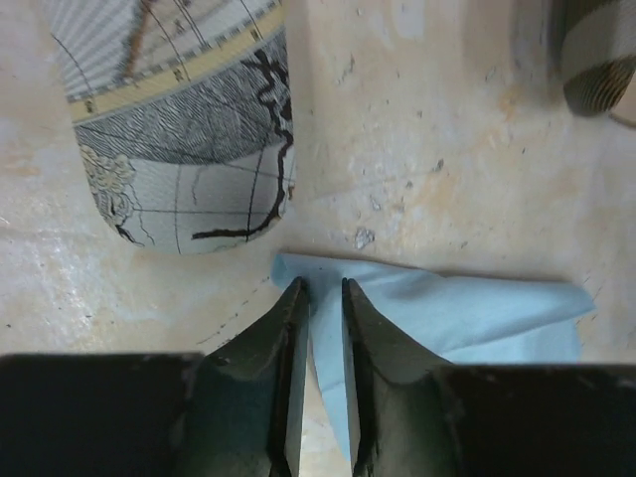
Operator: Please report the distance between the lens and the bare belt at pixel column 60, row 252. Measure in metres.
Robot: no bare belt in view
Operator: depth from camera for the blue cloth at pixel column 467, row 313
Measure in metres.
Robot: 0.17
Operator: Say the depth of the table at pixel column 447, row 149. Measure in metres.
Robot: 0.16
